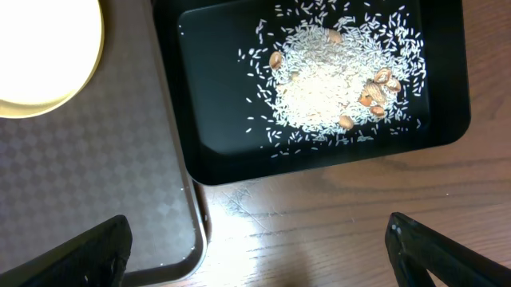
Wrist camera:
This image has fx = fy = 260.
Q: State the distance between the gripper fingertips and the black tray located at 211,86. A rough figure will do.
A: From the fingertips, the distance to the black tray located at 211,86 comes to 21 centimeters.
